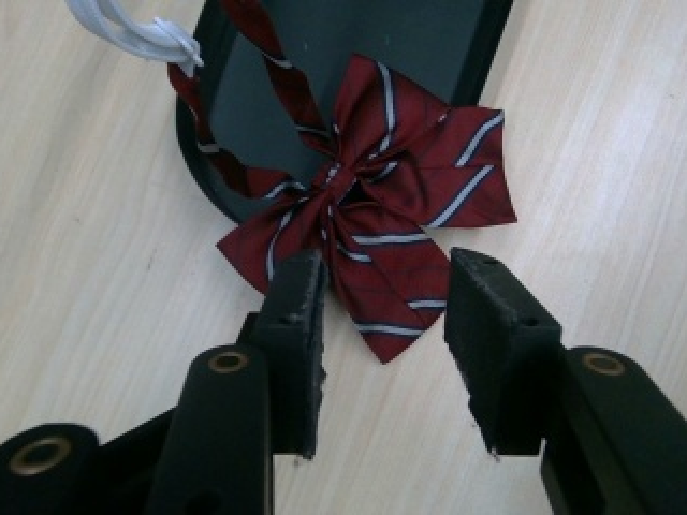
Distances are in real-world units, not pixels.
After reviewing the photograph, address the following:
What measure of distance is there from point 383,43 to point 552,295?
0.564 feet

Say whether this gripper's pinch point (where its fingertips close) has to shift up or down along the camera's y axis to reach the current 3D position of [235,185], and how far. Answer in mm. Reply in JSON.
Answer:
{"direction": "up", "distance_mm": 38}

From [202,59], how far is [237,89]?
0.080 ft

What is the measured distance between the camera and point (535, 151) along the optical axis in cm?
26.2

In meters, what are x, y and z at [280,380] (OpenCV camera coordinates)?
(-0.010, 0.020, 0.077)

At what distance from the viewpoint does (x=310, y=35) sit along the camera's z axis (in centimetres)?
27.2

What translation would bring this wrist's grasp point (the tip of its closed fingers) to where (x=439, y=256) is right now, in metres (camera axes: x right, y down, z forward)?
(0.040, -0.008, 0.133)

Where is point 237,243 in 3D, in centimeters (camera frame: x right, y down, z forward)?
(-5.2, -0.7, 23.0)

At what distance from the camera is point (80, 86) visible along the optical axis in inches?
11.14

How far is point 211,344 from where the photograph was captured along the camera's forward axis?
267mm

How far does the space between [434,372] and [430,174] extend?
108mm

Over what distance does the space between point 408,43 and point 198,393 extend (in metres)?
0.26

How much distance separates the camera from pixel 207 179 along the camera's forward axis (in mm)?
264

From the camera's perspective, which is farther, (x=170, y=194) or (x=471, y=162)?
(x=170, y=194)

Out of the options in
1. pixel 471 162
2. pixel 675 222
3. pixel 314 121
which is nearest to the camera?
pixel 314 121

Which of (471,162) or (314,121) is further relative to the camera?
(471,162)

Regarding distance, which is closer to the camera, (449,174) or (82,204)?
(449,174)

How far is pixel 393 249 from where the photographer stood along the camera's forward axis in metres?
0.23

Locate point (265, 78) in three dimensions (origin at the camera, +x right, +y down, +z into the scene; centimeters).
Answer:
(-4.6, -10.5, 27.2)

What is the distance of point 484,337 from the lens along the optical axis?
8.3 centimetres

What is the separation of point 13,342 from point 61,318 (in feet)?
0.10

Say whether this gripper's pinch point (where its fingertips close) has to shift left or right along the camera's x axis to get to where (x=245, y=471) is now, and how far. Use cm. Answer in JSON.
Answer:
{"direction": "left", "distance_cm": 2.1}

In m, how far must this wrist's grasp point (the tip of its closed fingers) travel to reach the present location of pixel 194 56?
0.08

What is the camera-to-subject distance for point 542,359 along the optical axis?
7.4 cm

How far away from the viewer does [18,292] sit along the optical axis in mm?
276

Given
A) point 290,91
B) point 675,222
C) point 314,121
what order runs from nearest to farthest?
point 290,91 → point 314,121 → point 675,222

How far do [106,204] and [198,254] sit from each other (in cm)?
6.4
